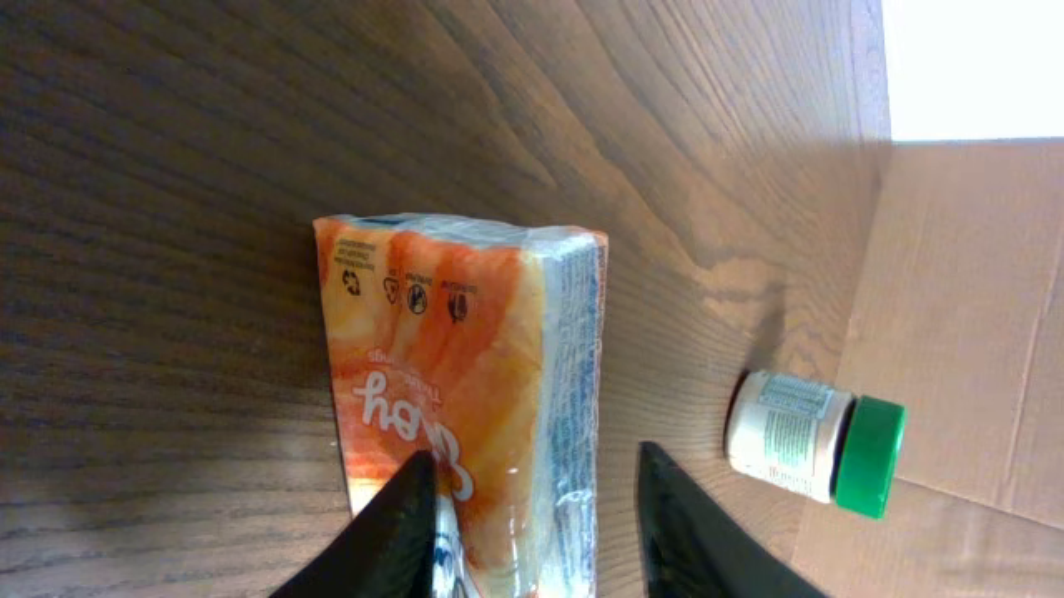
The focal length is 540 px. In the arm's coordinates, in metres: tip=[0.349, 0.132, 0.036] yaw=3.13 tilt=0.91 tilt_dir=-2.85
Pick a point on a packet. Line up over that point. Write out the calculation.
Packet: pixel (463, 298)
Where the gripper would land: (371, 424)
Error right in the image ≈ -0.013 m (as if seen from straight overhead; perspective puts the point's pixel right of the landing spot)
Error up in the image ≈ 0.037 m
Image right, in the arm's axes = (cos(yaw), sin(yaw)) = (cos(3.13), sin(3.13)) = (-1.000, 0.012)
Image up, in the arm's axes = (-sin(yaw), cos(yaw)) = (-0.012, -1.000)
Move = error right · image right + error up · image up = -0.013 · (-1.000, 0.012) + 0.037 · (-0.012, -1.000) = (0.013, -0.037) m
Target = tip + move = (0.349, 0.132) + (0.013, -0.037) = (0.362, 0.095) m
Distance to move = √(0.013² + (-0.037)²) = 0.039 m
Lined up before the move (within 0.02 m)? 0.039 ≥ 0.02, so no
